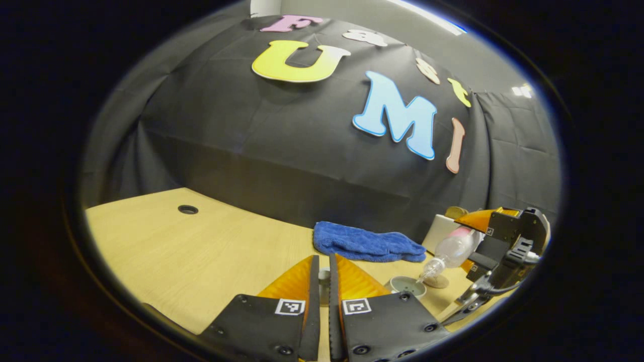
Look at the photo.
How much distance lies between the surface at column 223, row 222 and the surface at column 380, row 245, point to point? -> 41.3cm
Depth estimate for the surface at column 329, row 163, please. -> 48.3cm
For this image, is the camera closer to the surface at column 322, row 204 or not, when compared with the surface at column 254, row 277? (Y/N) -> N
how far away is the surface at column 293, row 252 from the camera in this shot -> 30.7cm
Say the depth of the surface at column 205, row 259. -> 17.2cm
Is the surface at column 380, row 245 further back in the scene than the surface at column 223, row 222? (Y/N) -> Y
Measure how far the surface at column 254, row 277 and the surface at column 205, row 259 are from each other. -> 8.5cm
